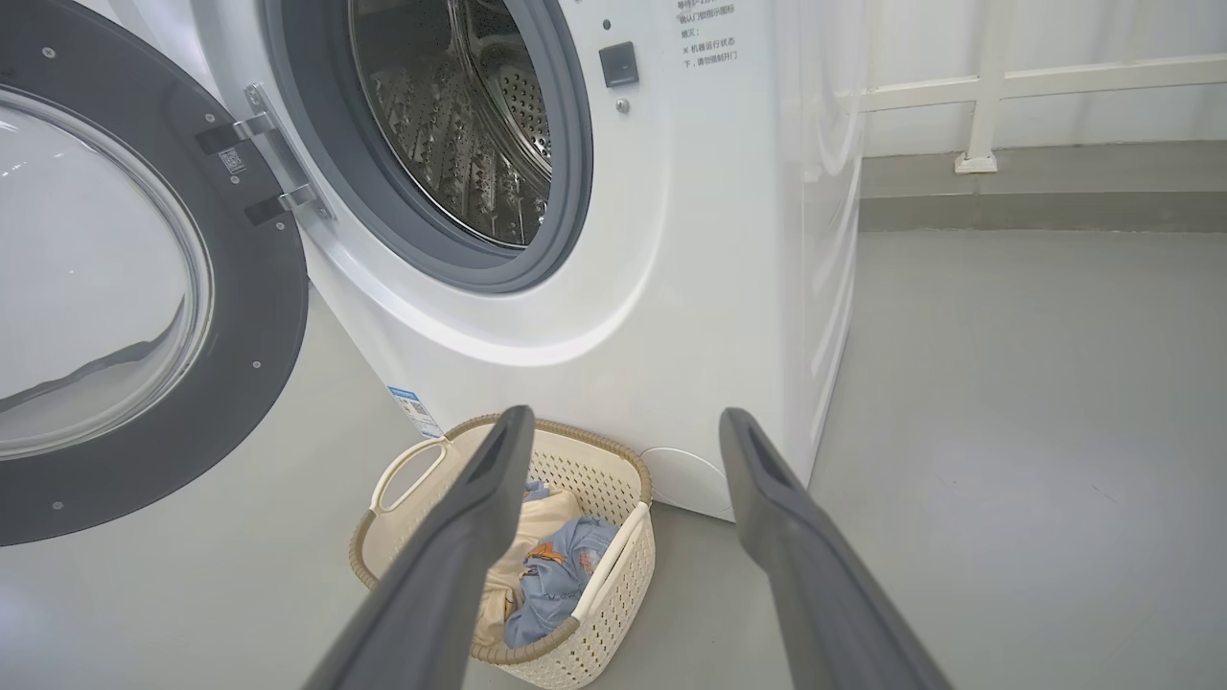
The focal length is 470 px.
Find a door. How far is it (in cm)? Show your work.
Location: (259, 316)
Endpoints: (154, 49), (154, 502)
Span in the image = 502 - 49 = 453 px
Actual span ≈ 44.9 cm
Depth = focal length × actual span / span in the image = 470 × 44.9 / 453 = 46.6 cm
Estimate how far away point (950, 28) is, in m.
0.867
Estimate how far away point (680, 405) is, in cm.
44.0
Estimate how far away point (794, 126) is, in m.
0.278
